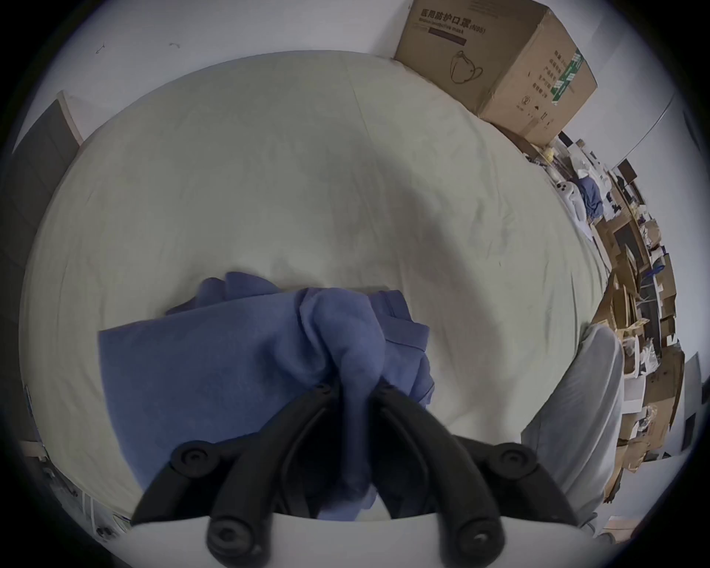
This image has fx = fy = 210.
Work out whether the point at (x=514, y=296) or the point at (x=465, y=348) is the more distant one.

the point at (x=514, y=296)

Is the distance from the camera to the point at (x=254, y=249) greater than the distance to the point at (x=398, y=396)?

yes

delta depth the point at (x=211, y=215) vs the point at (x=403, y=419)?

about 9.6 centimetres

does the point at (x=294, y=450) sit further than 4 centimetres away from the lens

yes

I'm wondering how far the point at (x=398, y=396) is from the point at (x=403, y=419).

about 1.6 centimetres

